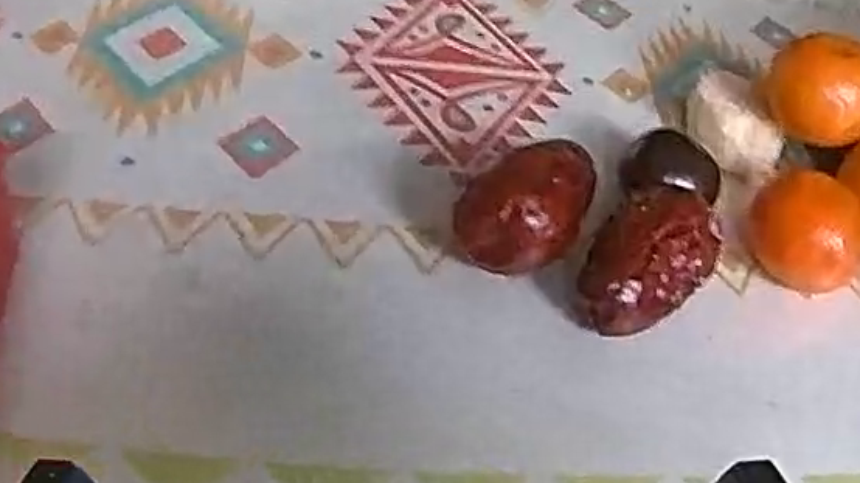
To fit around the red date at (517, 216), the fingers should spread 26 millimeters.
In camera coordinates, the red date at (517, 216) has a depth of 222 millimeters.
